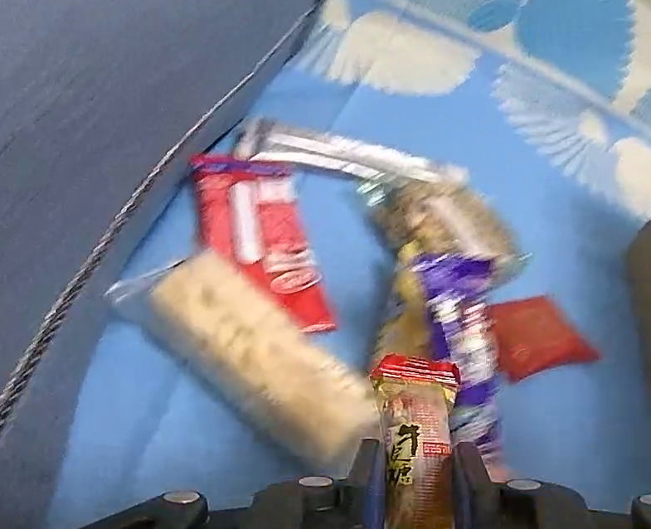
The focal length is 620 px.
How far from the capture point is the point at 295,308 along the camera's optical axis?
1.007 ft

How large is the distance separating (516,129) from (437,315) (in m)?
0.362

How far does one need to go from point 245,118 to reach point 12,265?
0.962 feet

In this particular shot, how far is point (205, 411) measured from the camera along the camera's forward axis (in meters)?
0.255

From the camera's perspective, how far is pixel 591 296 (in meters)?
0.405

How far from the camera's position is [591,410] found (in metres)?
0.322

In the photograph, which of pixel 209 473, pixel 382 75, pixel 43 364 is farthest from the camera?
pixel 382 75

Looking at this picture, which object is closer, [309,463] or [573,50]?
[309,463]

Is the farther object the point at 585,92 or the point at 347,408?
the point at 585,92

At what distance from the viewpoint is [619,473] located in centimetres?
29.3

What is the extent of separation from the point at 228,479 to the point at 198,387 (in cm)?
4.6

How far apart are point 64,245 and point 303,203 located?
0.617 ft

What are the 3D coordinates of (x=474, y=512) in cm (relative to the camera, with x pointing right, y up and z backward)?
(2.5, -4.4, -10.0)

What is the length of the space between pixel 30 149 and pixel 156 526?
0.138 m

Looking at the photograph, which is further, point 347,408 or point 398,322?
point 398,322

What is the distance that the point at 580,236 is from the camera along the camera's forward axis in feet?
1.499

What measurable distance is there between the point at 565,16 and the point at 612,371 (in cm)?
39.8

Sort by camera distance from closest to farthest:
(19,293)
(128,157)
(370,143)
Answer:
1. (19,293)
2. (128,157)
3. (370,143)

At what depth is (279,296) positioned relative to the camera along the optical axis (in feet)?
1.013

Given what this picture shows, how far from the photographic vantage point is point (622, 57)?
1.889ft

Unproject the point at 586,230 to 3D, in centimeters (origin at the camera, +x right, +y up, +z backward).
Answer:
(21.1, 3.0, -46.9)

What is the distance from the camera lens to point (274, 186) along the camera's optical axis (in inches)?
14.28

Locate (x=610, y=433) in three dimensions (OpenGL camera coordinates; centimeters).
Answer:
(16.0, -9.6, -31.3)
